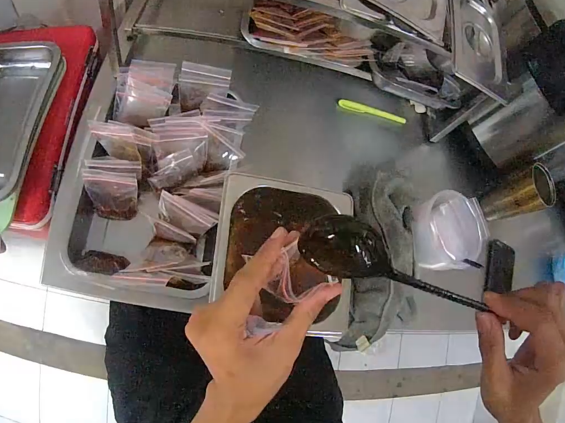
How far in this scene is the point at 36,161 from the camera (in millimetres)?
393

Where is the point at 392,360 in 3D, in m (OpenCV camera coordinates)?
(0.477, 0.624, 1.302)

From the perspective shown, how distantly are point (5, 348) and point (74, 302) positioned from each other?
40.6 centimetres

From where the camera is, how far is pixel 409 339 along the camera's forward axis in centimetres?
130.0

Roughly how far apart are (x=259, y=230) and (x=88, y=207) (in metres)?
0.23

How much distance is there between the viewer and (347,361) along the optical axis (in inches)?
48.54

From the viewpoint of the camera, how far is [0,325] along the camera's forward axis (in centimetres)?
93.5

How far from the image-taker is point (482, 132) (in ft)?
1.93

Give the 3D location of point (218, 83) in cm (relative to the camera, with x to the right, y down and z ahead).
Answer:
(-8.5, -17.4, 43.5)

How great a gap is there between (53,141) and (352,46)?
0.48 m

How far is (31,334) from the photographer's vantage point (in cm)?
97.2

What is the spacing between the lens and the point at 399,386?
132.0 cm

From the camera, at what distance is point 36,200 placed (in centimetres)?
39.1

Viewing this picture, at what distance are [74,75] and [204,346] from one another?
46.7 cm

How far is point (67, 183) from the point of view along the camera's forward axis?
1.322ft

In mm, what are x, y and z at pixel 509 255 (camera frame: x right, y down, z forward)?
(459, 81, 572)
